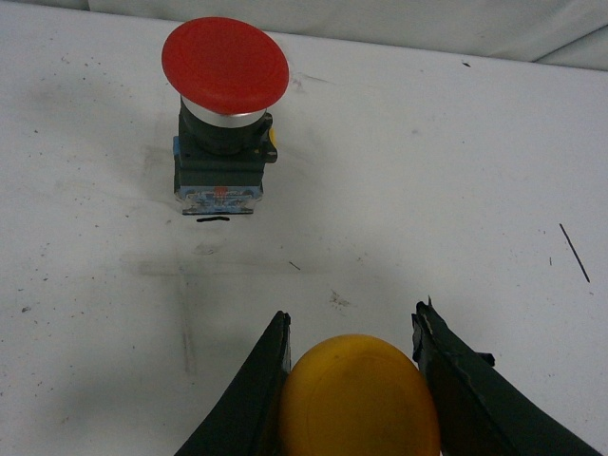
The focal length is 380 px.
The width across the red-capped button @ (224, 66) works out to 3.7 cm.
